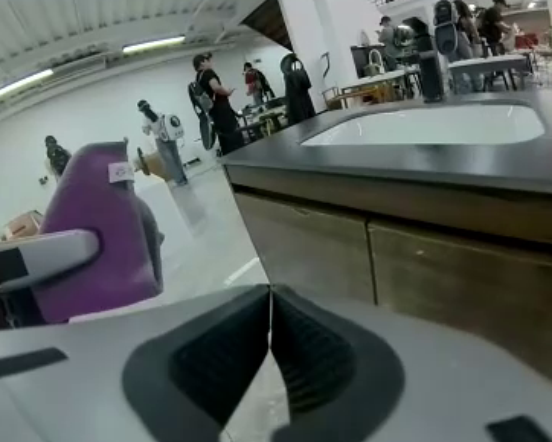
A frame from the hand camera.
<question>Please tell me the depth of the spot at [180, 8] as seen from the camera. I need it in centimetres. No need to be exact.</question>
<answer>About 276 centimetres.</answer>
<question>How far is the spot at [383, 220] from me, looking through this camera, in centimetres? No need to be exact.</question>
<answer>That's 31 centimetres.</answer>
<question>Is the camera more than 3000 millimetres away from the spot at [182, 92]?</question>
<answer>yes</answer>
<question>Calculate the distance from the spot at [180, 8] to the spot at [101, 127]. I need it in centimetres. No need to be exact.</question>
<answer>About 278 centimetres.</answer>
